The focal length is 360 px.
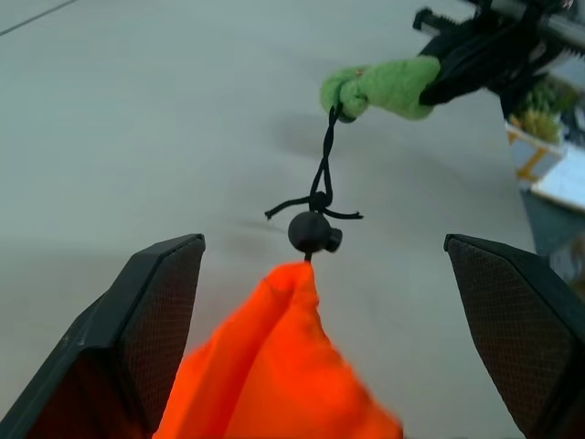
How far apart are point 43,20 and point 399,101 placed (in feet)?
0.818

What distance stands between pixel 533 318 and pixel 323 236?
7.5cm

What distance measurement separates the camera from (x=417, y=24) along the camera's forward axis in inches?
9.95

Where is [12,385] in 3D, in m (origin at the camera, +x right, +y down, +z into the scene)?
(-0.094, 0.055, 0.119)

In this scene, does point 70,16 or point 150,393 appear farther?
point 70,16

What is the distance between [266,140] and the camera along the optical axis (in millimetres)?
228

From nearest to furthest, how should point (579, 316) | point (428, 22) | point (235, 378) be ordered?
point (579, 316) < point (235, 378) < point (428, 22)

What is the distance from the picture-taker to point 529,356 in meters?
0.068

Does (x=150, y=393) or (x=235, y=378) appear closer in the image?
(x=150, y=393)

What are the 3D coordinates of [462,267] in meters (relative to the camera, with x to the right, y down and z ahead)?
(0.045, 0.013, 0.096)

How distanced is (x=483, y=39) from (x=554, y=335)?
177mm

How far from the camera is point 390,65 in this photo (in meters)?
0.178

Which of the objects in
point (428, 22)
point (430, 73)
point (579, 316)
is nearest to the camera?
point (579, 316)

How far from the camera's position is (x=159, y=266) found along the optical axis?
0.073m

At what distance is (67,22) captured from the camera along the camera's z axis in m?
0.252

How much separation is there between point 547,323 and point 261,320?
3.51 inches

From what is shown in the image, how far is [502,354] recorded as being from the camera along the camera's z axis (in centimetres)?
7.7

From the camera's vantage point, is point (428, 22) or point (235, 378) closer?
point (235, 378)

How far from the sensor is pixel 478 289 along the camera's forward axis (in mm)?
87

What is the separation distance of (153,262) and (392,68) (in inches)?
6.06

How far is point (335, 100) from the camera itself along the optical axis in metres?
0.193

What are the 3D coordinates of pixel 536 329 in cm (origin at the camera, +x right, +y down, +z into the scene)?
(4.6, 2.0, 6.7)

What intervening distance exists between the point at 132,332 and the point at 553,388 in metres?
0.074
